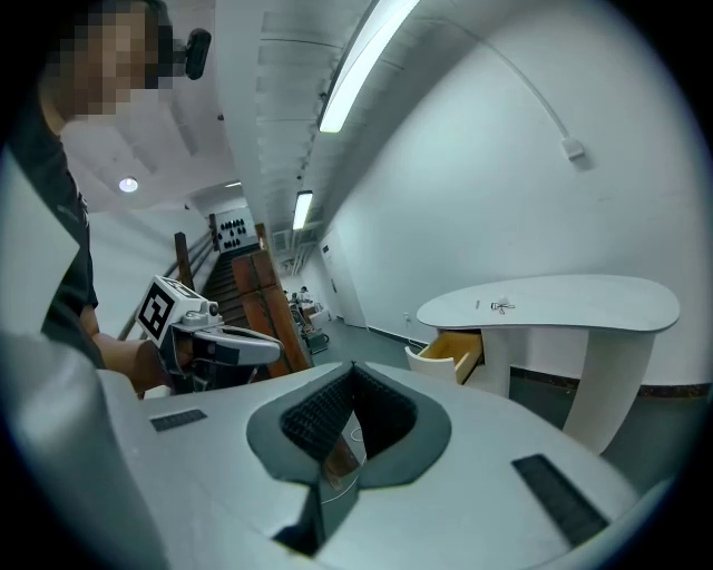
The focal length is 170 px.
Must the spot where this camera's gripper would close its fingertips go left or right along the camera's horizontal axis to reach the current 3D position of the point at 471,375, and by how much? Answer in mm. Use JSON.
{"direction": "right", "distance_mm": 583}

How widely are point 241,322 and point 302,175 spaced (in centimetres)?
227.6

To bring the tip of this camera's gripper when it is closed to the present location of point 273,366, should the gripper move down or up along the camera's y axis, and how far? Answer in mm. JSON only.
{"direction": "down", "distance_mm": 302}

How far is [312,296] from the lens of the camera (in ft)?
15.350

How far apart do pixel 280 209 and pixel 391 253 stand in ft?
7.150

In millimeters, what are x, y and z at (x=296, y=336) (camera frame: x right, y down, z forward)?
(-259, 234, 686)

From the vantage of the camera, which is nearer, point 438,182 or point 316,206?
point 438,182

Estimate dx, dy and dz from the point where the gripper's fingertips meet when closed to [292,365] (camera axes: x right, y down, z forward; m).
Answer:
(-0.268, 0.303, 0.544)

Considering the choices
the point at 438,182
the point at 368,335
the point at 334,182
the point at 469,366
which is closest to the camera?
the point at 469,366

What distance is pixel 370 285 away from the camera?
2.555 metres

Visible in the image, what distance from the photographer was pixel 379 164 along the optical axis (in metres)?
1.536

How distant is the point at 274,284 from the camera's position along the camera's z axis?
659 millimetres

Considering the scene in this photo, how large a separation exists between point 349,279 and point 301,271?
6.868ft

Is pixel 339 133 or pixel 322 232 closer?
pixel 339 133

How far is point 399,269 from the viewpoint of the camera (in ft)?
6.077

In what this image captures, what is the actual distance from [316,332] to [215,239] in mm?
4029

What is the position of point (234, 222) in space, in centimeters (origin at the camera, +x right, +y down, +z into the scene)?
(-370.6, -185.3, 425.8)

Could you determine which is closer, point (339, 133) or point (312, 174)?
point (339, 133)

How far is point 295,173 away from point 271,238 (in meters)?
1.877

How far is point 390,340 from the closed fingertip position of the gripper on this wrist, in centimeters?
256.5

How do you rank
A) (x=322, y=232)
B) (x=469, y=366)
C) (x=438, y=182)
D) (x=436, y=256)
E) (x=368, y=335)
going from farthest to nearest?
(x=322, y=232) > (x=368, y=335) > (x=436, y=256) > (x=438, y=182) > (x=469, y=366)

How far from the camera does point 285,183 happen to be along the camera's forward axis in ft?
6.752

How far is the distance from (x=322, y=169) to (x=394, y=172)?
1.194m

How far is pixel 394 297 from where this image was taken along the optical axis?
82.78 inches

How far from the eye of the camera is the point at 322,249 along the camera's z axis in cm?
388.2

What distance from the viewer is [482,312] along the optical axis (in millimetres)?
639

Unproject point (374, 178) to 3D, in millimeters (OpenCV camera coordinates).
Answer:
(204, -1163, 1680)
